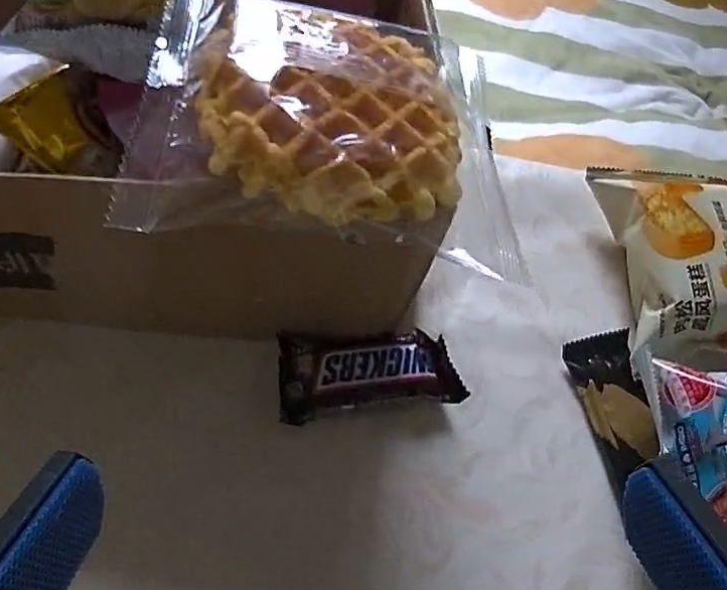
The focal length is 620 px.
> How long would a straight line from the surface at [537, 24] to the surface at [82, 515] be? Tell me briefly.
Best guess: 85.6 cm.
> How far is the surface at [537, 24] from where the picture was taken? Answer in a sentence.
The camera is 78.6 cm from the surface at [537, 24].
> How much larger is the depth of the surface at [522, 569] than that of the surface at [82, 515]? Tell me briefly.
by 14.8 cm
